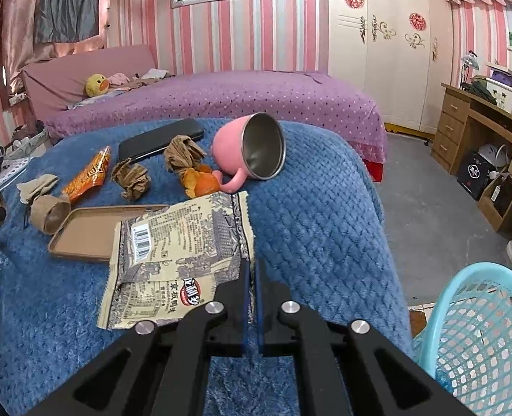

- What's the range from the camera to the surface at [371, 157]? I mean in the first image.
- 91.7 cm or so.
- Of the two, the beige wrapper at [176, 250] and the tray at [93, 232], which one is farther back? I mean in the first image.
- Probably the tray.
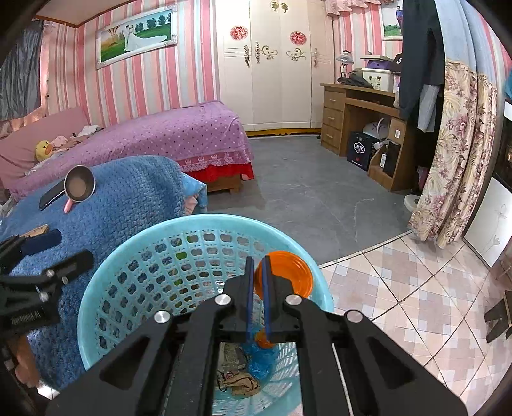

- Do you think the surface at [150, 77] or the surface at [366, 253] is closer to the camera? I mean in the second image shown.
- It's the surface at [366, 253].
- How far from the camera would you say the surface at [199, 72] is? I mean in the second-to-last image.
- Estimated at 246.7 cm.
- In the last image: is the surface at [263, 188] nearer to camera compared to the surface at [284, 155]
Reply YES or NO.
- YES
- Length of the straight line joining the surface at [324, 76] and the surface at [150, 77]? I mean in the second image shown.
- Looks like 245.9 cm.
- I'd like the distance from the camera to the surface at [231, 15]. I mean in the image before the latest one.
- 202.6 cm, roughly.
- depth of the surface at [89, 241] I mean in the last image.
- About 20.7 cm from the camera.
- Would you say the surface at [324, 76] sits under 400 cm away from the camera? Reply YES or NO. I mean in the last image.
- YES
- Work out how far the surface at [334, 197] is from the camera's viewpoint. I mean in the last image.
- I'd say 120.3 cm.
